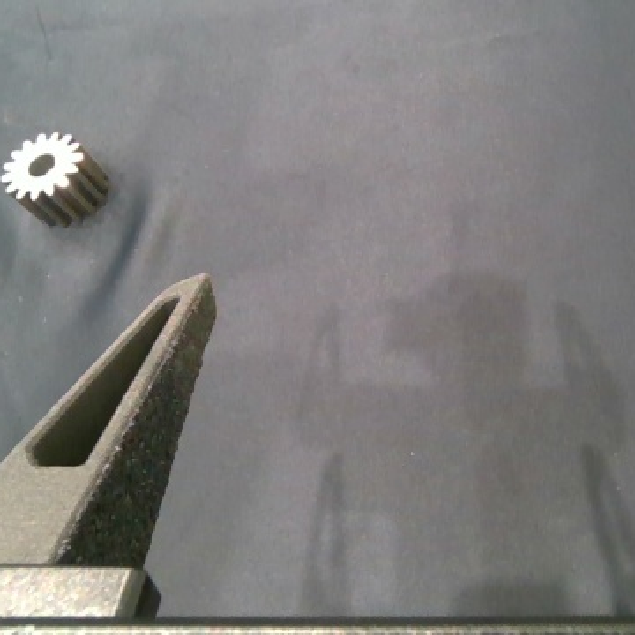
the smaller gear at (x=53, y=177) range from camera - 28.0 cm.
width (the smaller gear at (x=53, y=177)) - 4.7 cm.
